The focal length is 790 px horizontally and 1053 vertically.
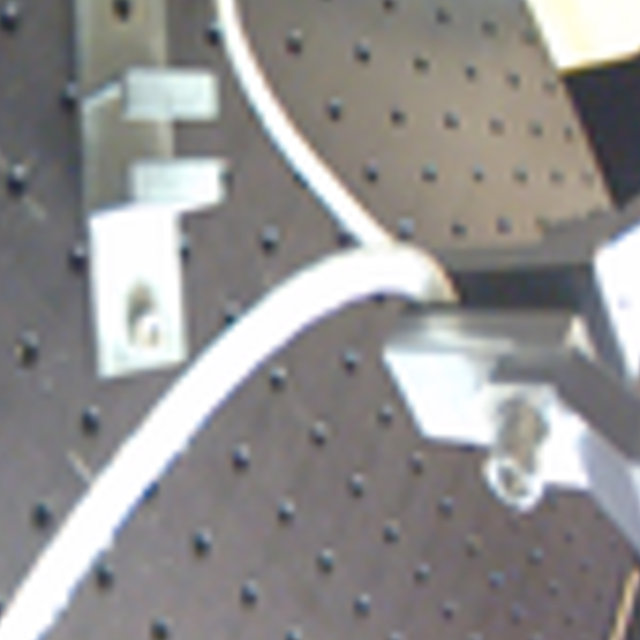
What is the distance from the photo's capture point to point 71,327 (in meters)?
0.217

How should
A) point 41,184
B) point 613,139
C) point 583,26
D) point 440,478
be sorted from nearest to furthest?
point 41,184, point 440,478, point 613,139, point 583,26

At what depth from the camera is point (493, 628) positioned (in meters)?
0.355

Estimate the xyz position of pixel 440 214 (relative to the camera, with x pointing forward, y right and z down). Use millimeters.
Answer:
(329, 51, -33)

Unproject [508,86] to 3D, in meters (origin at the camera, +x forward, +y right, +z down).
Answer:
(0.368, 0.091, -0.084)

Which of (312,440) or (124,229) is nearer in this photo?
(124,229)

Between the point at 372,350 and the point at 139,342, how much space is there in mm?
104

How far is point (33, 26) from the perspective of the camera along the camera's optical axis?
20.8 centimetres

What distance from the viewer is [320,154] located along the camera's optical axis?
283 mm

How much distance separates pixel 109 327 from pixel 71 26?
6.7 centimetres

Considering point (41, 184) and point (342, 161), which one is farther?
point (342, 161)

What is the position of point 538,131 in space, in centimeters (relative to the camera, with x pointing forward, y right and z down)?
(38.8, 11.1, -7.1)

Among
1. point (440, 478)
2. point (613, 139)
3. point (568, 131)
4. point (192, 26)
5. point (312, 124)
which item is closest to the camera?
point (192, 26)

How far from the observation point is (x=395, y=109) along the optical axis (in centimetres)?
31.2

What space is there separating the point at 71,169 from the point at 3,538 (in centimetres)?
8.1

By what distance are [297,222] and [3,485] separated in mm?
122

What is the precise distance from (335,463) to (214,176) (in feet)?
0.339

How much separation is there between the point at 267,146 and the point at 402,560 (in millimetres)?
135

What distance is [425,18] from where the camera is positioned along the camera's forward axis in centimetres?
32.6

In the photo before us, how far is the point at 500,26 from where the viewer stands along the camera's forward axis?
36.5 cm

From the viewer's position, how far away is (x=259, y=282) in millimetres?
263

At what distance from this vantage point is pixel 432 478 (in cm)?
32.3
